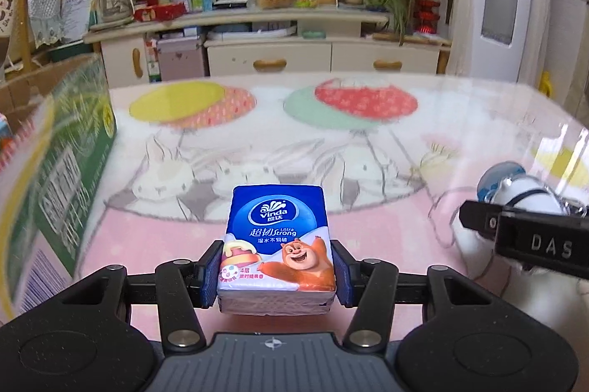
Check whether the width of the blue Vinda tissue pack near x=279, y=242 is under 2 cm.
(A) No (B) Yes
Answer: A
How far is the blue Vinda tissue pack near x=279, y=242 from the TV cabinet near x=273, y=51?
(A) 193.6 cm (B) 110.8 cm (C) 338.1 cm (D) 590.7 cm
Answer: B
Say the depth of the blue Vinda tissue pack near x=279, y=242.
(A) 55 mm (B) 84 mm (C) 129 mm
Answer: C
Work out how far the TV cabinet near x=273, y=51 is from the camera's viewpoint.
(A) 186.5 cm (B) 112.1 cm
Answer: B
